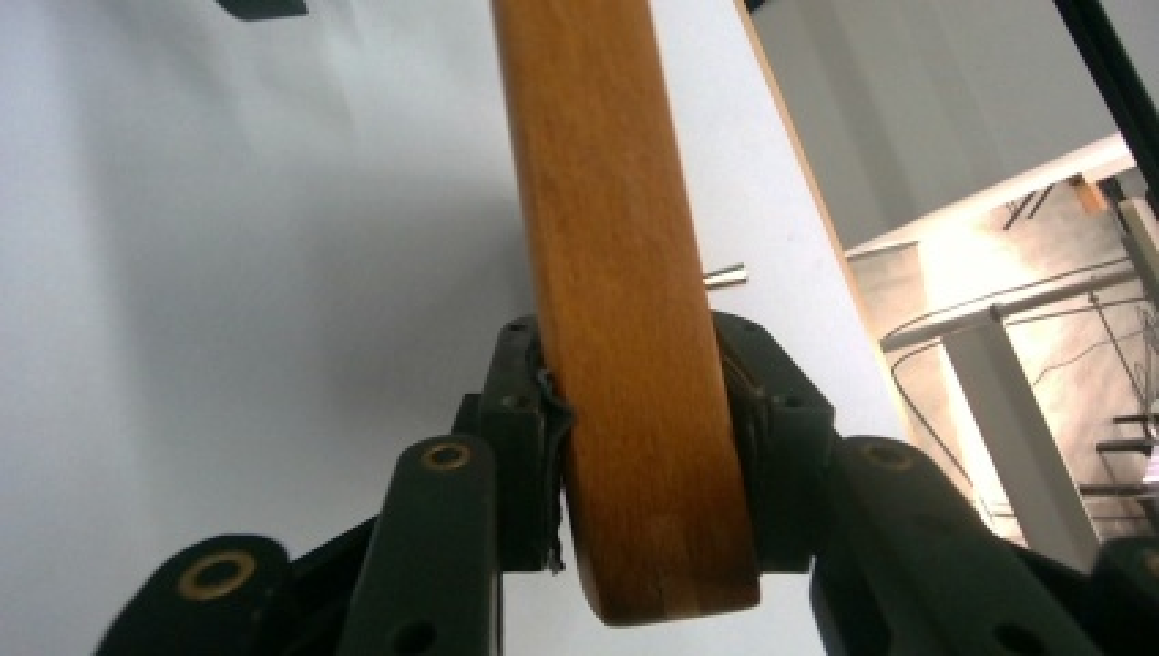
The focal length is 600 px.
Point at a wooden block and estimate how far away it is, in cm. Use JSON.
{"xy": [643, 452], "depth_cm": 8.1}
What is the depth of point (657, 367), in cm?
8.3
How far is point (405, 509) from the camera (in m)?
0.06
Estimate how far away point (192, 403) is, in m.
0.15
